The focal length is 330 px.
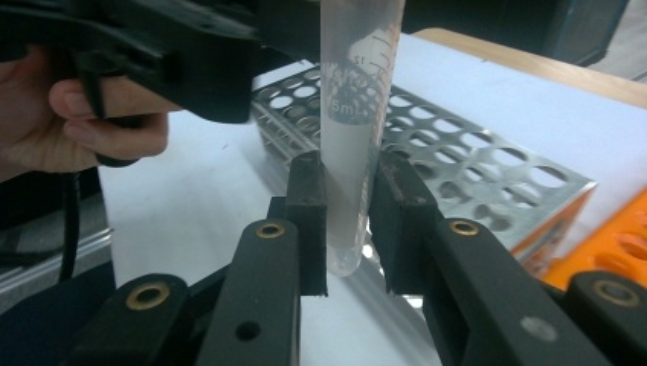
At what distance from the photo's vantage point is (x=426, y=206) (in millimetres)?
72

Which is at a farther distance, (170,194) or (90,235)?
(90,235)

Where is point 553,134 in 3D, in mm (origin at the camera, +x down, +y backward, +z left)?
(-46, -319, -223)

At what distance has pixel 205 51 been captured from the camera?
7.1cm

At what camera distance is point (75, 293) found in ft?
1.008

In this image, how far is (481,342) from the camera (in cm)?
5.1

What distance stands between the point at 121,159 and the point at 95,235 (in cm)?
116.5

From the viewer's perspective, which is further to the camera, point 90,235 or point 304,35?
point 90,235

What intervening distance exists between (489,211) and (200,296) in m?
0.148

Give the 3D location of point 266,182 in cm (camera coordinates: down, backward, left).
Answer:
(0.0, -31.7, 5.4)

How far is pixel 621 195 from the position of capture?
254mm

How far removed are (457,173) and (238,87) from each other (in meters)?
0.148

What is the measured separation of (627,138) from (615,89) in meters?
0.145

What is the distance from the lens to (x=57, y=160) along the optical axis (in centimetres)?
18.3

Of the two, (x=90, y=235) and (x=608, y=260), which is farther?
(x=90, y=235)

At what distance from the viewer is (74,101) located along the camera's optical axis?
0.476 feet

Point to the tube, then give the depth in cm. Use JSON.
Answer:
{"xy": [351, 115], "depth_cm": 7.0}

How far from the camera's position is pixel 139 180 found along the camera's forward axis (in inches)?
13.41
